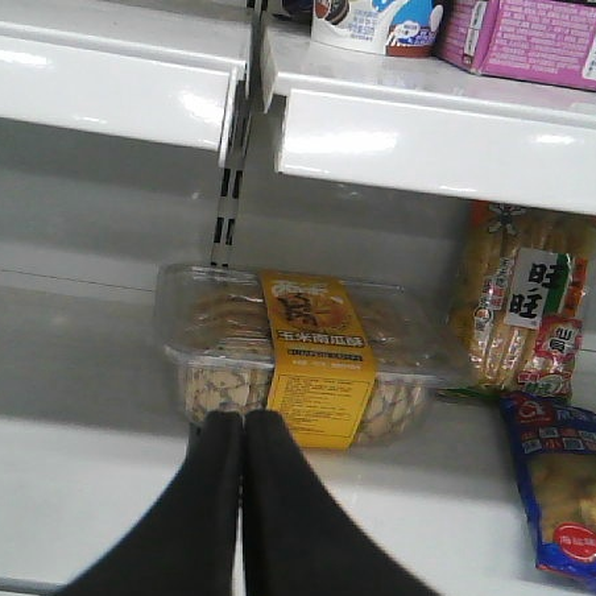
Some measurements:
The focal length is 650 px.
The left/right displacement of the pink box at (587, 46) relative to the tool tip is 15.8 centimeters to the right.
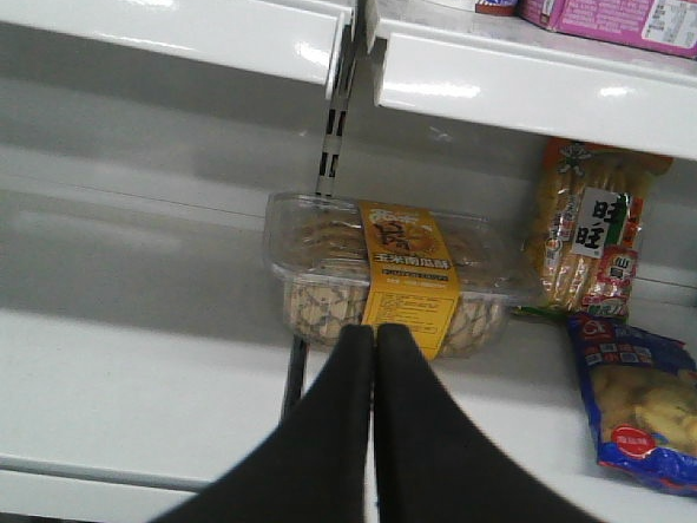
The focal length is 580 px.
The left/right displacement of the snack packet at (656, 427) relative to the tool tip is 21.3 centimeters to the right.
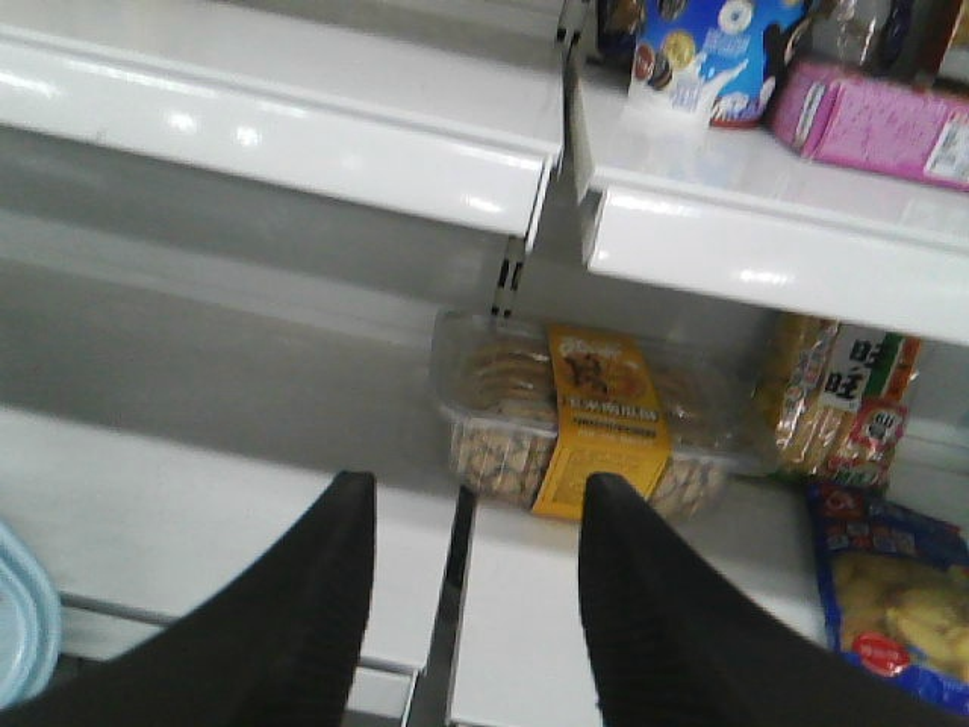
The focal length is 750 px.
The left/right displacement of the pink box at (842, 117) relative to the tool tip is 15.1 centimeters to the right.
